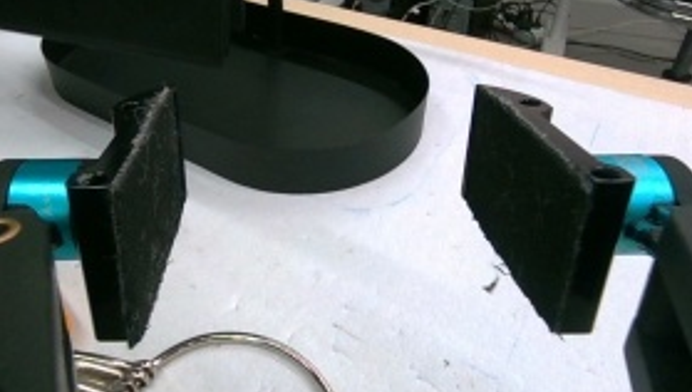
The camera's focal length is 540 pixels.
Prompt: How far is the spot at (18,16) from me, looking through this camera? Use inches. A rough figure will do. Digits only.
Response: 10

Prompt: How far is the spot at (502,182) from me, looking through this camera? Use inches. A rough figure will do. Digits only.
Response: 4

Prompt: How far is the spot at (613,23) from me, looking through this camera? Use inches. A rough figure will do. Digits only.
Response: 79

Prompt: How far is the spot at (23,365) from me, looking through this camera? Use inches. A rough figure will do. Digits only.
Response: 2

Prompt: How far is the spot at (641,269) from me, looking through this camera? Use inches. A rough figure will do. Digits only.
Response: 10

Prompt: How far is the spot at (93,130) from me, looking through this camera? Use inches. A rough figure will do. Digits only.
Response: 13

